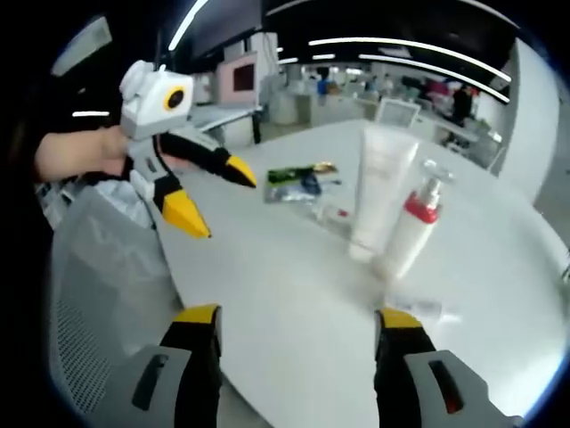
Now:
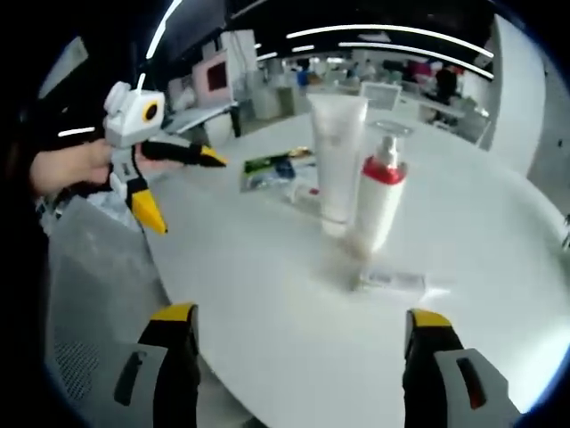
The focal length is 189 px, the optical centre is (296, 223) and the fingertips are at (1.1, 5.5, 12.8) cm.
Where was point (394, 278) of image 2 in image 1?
[415, 305]
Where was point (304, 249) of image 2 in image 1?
[330, 270]
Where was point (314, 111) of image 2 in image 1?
[365, 142]
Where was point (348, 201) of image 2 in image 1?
[381, 230]
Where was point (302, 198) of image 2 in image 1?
[330, 218]
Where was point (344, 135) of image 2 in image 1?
[391, 171]
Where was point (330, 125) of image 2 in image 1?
[380, 160]
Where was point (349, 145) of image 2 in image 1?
[394, 181]
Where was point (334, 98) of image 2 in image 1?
[386, 134]
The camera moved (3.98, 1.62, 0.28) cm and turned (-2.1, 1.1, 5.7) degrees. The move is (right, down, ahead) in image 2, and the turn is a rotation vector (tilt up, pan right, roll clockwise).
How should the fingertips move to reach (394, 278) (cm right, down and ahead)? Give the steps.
Match in image 1: (415, 305)
Lens distortion: too large to triangulate
Estimated depth ~ 18.4 cm
Right of the camera ~ 10.9 cm
Down from the camera ~ 6.2 cm
From the fingertips = (right, down, depth) - fingertips = (10.9, 6.2, 18.4) - (1.1, 5.5, 12.8) = (9.8, 0.7, 5.6) cm
Between the fingers? no
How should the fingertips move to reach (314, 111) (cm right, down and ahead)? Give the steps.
Match in image 1: (365, 142)
Lens distortion: too large to triangulate
Estimated depth ~ 16.4 cm
Right of the camera ~ 1.8 cm
Down from the camera ~ -11.2 cm
From the fingertips = (right, down, depth) - fingertips = (1.8, -11.2, 16.4) - (1.1, 5.5, 12.8) = (0.7, -16.7, 3.6) cm
Between the fingers? no
